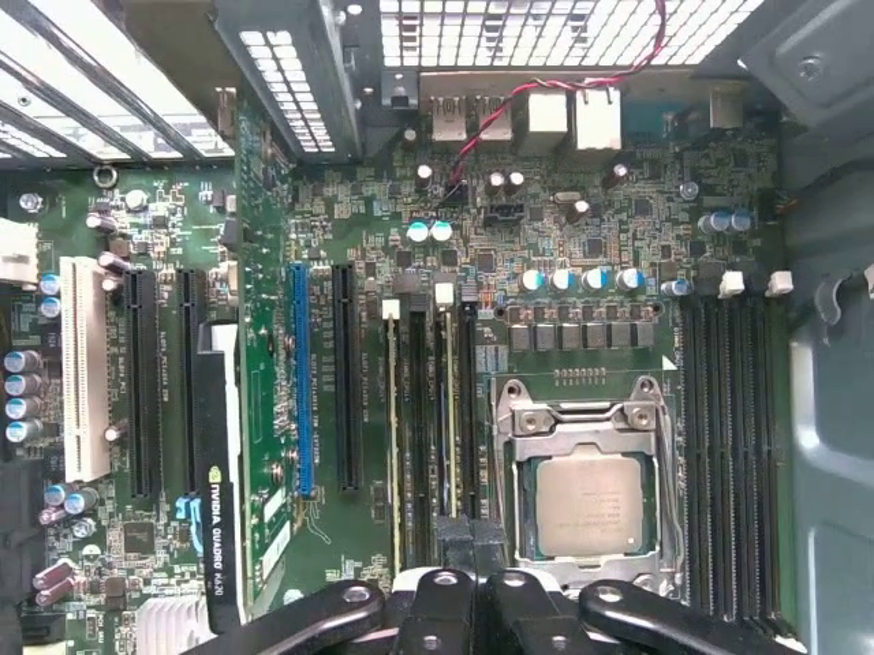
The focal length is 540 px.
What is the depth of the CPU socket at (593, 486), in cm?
22.4
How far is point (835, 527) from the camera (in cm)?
20.9
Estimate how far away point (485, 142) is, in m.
0.211
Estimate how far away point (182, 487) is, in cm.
21.8
